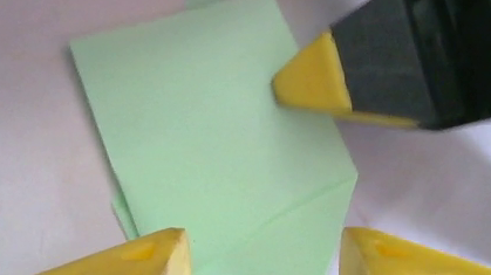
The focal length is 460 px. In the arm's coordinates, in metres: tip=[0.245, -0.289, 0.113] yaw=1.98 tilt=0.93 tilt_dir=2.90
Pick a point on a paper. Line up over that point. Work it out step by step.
Paper: pixel (197, 116)
Spot straight below the gripper: (96, 227)
Offset right in the picture: about 0.041 m
Offset up in the picture: about 0.044 m
Picture right, in the arm's axes = (cos(yaw), sin(yaw)) = (cos(1.98), sin(1.98)) = (-0.398, 0.917)
Picture up, in the arm's axes = (-sin(yaw), cos(yaw)) = (-0.917, -0.398)
Move = offset right * picture right + offset up * picture up = 0.041 * (-0.398, 0.917) + 0.044 * (-0.917, -0.398) = (-0.057, 0.020) m
New position = tip + move = (0.245, -0.289) + (-0.057, 0.020) = (0.188, -0.269) m
Length of the move = sqrt((-0.057)^2 + 0.020^2) = 0.060 m
Lined up before the move (within 0.02 m)? 0.060 >= 0.02, so no
